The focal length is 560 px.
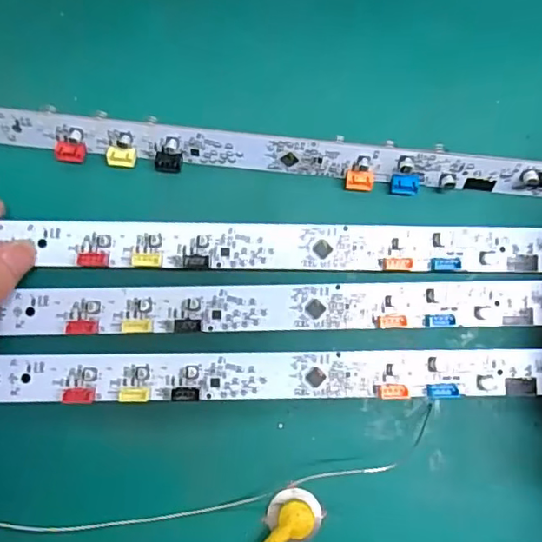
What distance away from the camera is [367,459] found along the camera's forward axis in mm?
262

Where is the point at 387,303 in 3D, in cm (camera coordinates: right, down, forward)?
(5.5, 1.5, 26.1)

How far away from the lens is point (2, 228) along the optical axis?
10.51 inches

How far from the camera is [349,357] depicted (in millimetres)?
258

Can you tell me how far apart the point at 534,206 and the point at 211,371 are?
180 millimetres

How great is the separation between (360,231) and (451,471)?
0.122 meters

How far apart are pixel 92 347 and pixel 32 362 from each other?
0.028 metres

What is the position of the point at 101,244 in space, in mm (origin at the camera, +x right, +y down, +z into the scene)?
(-80, -12, 264)

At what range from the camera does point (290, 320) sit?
0.260 metres

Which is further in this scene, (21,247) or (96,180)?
(96,180)

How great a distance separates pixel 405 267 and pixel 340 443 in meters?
0.089

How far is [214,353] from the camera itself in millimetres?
259

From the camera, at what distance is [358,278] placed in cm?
26.6

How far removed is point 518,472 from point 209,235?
185mm

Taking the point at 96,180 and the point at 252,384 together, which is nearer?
the point at 252,384

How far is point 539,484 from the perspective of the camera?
0.260 metres

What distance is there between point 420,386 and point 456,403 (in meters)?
0.023

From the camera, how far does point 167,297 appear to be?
26.1 cm

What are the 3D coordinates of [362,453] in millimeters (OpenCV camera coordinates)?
(44, 87, 263)

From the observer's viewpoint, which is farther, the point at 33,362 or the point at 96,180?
the point at 96,180

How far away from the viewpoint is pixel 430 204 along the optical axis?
0.282 m
